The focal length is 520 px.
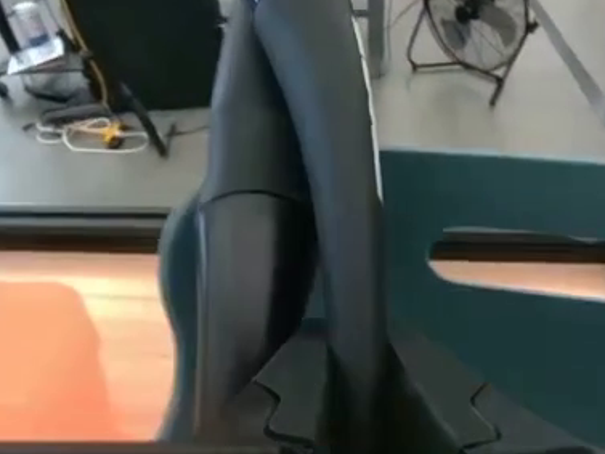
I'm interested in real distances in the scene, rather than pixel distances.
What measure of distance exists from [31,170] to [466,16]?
1.87m

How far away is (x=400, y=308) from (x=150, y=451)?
122 millimetres

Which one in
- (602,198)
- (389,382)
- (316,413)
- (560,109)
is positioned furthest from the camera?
(560,109)

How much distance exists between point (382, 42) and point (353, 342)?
8.895ft

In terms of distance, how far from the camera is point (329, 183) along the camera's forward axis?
0.10 meters

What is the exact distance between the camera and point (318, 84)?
99 millimetres

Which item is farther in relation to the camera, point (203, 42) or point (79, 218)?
point (203, 42)

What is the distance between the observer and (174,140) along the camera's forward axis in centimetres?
214.4

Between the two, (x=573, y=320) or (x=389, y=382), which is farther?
(x=573, y=320)

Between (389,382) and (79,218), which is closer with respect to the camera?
(389,382)

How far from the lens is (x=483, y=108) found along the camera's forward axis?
2205 mm

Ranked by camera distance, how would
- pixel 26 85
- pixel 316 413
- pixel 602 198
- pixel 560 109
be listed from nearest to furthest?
1. pixel 316 413
2. pixel 602 198
3. pixel 560 109
4. pixel 26 85

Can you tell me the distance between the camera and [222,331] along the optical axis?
0.10 metres

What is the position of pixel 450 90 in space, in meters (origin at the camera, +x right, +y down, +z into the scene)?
(0.667, -0.613, 2.360)

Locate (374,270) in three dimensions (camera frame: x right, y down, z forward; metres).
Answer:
(0.013, 0.008, 0.092)

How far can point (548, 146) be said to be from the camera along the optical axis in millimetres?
1942

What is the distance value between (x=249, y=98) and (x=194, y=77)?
227.9 centimetres

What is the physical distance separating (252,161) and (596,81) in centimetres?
260.8

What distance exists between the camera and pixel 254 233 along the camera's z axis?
0.10 meters

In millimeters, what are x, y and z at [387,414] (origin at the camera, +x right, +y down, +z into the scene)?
(15, 33, 89)

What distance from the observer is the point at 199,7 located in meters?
2.12

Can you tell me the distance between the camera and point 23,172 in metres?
2.07

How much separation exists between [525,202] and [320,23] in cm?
6.8
